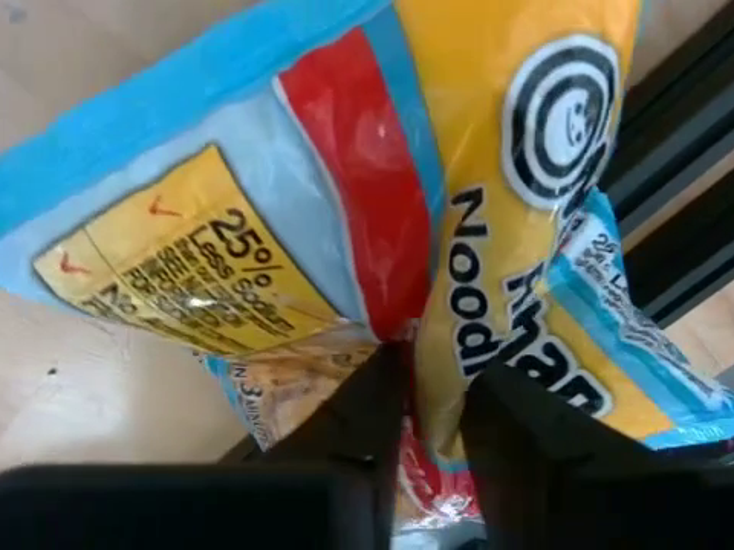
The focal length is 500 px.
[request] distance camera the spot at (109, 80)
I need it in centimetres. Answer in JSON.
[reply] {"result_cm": 9.4}
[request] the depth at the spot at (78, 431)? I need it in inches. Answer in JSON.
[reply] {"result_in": 6.3}
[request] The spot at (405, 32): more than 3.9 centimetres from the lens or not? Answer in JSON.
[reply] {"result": true}
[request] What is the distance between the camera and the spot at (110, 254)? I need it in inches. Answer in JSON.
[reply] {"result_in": 3.1}
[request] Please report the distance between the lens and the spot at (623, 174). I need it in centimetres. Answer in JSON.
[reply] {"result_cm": 11.8}
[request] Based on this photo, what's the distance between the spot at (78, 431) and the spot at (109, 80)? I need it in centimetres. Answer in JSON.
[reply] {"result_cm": 11.8}
